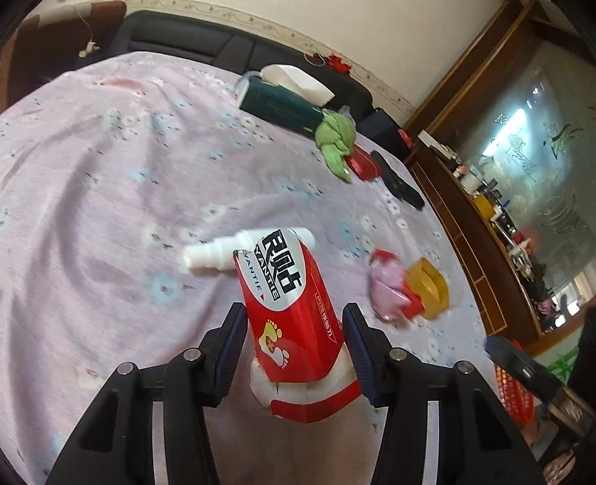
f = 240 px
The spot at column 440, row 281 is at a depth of 28.0 centimeters.
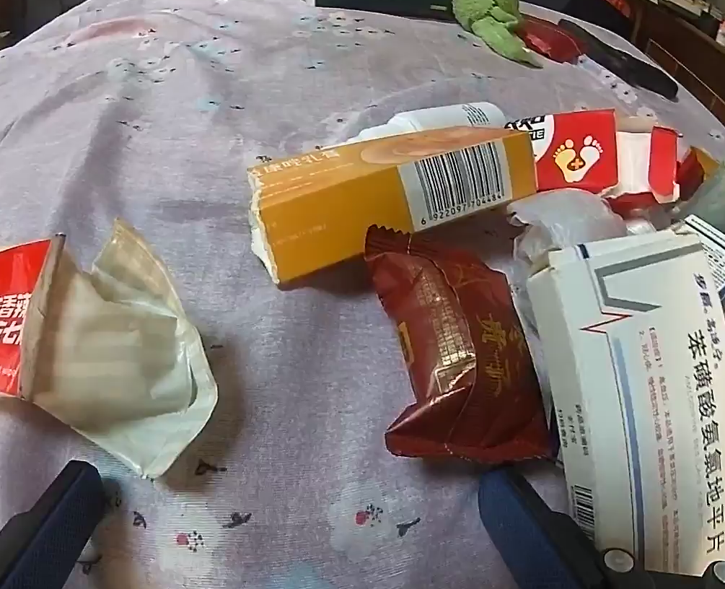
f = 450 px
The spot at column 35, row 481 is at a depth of 8.8 centimeters.
